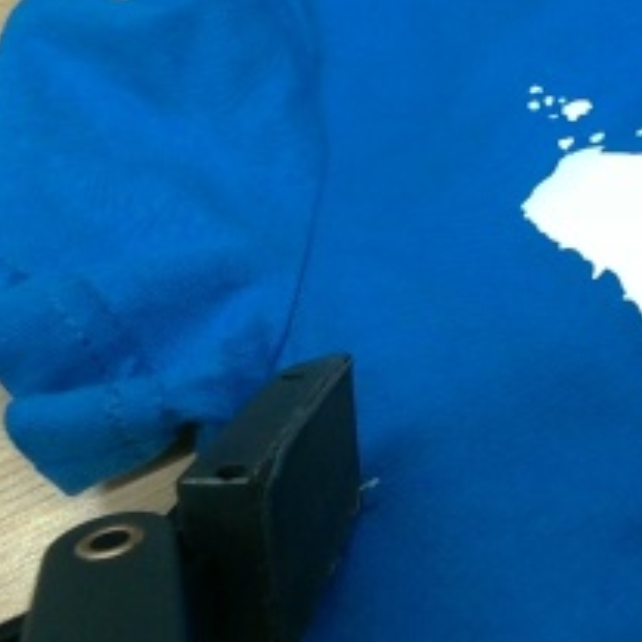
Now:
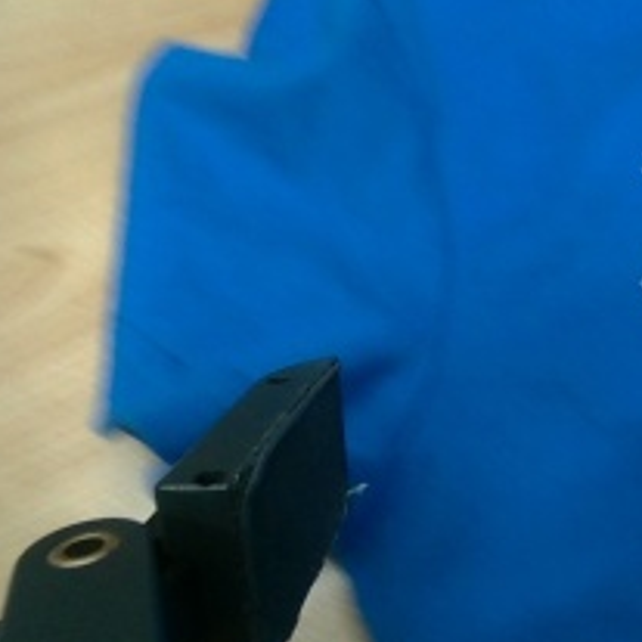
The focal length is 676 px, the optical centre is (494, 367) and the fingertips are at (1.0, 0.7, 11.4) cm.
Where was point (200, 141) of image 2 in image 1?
[67, 75]
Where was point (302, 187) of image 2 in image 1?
[173, 118]
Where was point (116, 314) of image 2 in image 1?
out of view
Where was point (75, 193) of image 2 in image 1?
out of view
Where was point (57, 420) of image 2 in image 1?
out of view
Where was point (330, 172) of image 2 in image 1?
[203, 103]
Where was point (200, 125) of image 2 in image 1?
[69, 61]
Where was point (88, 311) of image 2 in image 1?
out of view
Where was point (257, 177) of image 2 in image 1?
[126, 108]
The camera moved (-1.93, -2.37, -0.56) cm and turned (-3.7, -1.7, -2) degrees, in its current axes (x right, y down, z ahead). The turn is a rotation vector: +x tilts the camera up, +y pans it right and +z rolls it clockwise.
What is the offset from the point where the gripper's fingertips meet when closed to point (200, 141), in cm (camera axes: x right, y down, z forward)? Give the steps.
Match in image 1: (67, 75)
Lens distortion: small
Without the rotation = (67, 75) rotated by (3.7, 1.7, 2) degrees = (93, 13)
Disparity in y = 13 − 141 = -128 px
Pixels from centre = 13 − 367 = -354 px
Depth = (focal length × move down − pixels from centre × move ahead) ÷ disparity = (676 × (-2.37) − (-354) × (-0.56)) ÷ (-128) = (-1602.12 − 198.24) ÷ (-128) = -1800.36 ÷ (-128) = 14.1 cm
Right of the camera = (x − centre x) × depth ÷ focal length = (200 − 494) × 14.1 ÷ 676 = -6.1 cm
Down from the camera = (y − centre y) × depth ÷ focal length = (141 − 367) × 14.1 ÷ 676 = -4.7 cm
From the fingertips = (right, down, depth) − fingertips = (-6.1, -4.7, 14.1) − (1.0, 0.7, 11.4) = (-7.1, -5.4, 2.7) cm
Would closing now pinch that exact spot? no
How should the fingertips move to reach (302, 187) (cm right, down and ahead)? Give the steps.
Match in image 1: (173, 118)
Lens distortion: small
Without the rotation = (173, 118) rotated by (3.7, 1.7, 2) degrees = (199, 60)
Disparity in y = 60 − 187 = -127 px
Pixels from centre = 60 − 367 = -307 px
Depth = (focal length × move down − pixels from centre × move ahead) ÷ disparity = (676 × (-2.37) − (-307) × (-0.56)) ÷ (-127) = (-1602.12 − 171.92) ÷ (-127) = -1774.04 ÷ (-127) = 14.0 cm
Right of the camera = (x − centre x) × depth ÷ focal length = (302 − 494) × 14.0 ÷ 676 = -4.0 cm
Down from the camera = (y − centre y) × depth ÷ focal length = (187 − 367) × 14.0 ÷ 676 = -3.7 cm
From the fingertips = (right, down, depth) − fingertips = (-4.0, -3.7, 14.0) − (1.0, 0.7, 11.4) = (-5.0, -4.4, 2.6) cm
Would closing now pinch that exact spot? no
